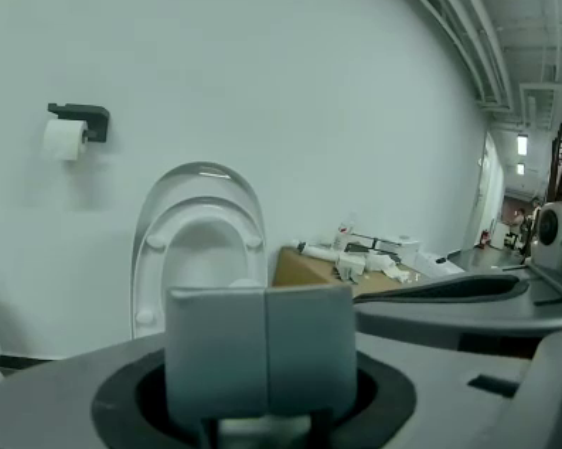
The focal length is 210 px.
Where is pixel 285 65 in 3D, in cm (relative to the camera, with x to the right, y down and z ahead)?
(3.5, -65.7, 77.0)

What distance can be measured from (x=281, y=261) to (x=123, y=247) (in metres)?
0.658

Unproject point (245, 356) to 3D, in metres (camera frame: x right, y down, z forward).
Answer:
(-0.011, 0.044, 0.064)

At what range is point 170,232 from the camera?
44.1 cm

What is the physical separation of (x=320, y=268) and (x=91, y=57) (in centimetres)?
111.5

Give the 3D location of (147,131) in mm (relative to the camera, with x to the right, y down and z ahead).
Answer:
(-431, -312, 585)

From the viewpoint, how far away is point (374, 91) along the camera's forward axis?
107.0cm

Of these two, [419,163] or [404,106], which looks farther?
[419,163]

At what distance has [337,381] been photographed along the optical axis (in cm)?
6.8

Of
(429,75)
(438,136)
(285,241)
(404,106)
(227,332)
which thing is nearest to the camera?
(227,332)

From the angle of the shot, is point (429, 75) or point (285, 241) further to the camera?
point (429, 75)

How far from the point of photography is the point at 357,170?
1.128 meters

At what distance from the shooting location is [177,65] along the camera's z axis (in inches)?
22.44

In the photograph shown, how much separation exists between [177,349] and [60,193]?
2.640ft

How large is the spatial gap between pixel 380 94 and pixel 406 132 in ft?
1.230

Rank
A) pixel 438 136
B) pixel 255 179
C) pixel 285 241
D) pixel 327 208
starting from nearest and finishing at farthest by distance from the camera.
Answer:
1. pixel 255 179
2. pixel 285 241
3. pixel 327 208
4. pixel 438 136

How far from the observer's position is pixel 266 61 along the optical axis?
72.6 centimetres

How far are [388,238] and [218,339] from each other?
125.6 cm

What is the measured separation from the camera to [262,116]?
781 mm

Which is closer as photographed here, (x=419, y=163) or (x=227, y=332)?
(x=227, y=332)

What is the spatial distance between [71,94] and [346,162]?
118.2cm

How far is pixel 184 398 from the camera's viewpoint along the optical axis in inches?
2.28

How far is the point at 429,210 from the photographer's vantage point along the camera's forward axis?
5.815 feet
